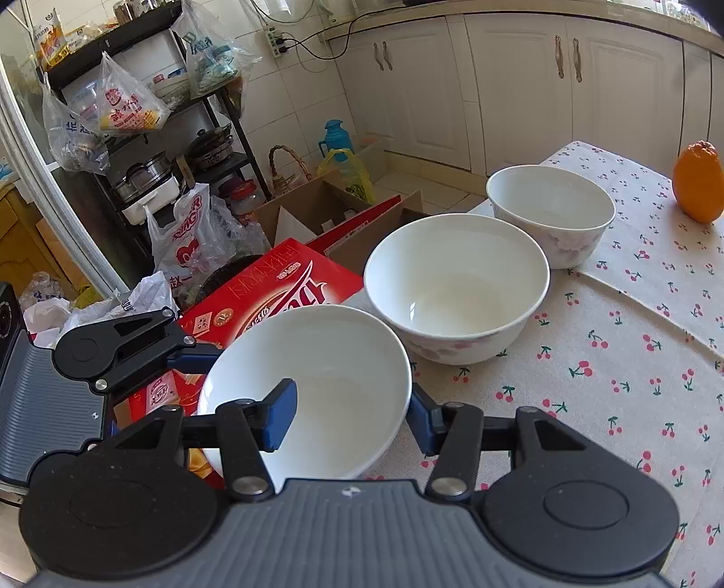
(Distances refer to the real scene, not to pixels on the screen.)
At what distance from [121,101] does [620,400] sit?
129.4cm

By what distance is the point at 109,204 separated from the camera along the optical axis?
97.8 cm

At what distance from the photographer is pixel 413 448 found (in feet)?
0.564

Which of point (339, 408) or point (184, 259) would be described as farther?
point (184, 259)

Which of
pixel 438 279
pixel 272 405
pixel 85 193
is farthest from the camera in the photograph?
pixel 85 193

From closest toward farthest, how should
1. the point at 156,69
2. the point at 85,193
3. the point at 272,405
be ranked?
the point at 272,405, the point at 85,193, the point at 156,69

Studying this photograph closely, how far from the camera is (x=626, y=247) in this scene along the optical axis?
23.1 centimetres

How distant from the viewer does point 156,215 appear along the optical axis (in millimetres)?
1085

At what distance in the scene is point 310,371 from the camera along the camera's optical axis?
180mm

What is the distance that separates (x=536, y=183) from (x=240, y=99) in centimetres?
119.8

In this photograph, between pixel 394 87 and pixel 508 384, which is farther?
pixel 394 87

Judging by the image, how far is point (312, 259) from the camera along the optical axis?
0.576 m

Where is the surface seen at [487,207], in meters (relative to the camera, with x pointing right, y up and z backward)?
(0.142, 0.107, -0.319)

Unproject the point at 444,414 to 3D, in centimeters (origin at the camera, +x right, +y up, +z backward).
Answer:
(3.0, -3.3, -10.0)

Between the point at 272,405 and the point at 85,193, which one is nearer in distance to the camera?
the point at 272,405

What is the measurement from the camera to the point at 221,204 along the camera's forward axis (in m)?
1.020

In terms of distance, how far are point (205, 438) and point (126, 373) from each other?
0.105 m

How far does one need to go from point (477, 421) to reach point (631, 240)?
295 millimetres

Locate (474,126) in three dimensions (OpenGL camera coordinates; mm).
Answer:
(493, 729, -1130)

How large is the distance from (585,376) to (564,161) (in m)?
0.326

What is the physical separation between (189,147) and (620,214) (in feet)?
4.863

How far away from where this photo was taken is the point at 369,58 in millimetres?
1267

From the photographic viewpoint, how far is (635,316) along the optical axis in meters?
0.186
